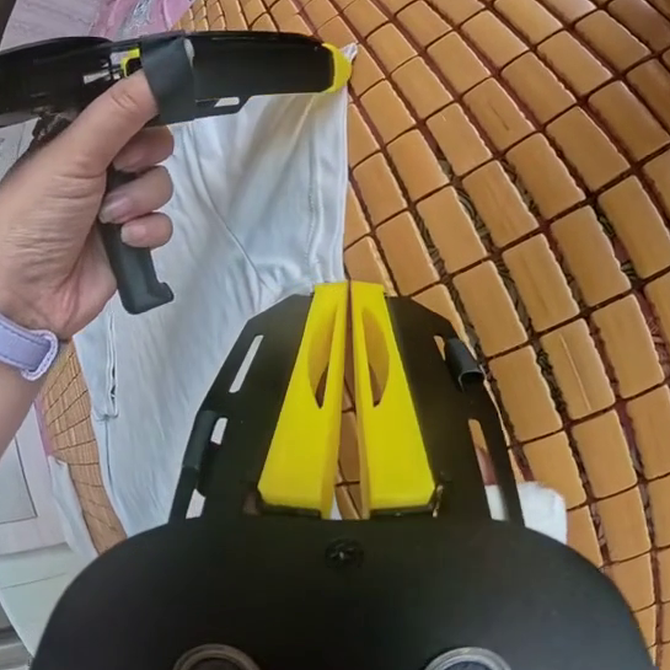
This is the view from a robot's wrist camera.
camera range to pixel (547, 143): 4.7 inches.
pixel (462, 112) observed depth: 5.6 inches.
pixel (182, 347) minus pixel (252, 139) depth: 3.1 inches.
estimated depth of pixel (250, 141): 8.9 inches.
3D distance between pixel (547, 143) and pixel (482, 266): 2.6 inches.
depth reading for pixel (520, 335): 5.3 inches.
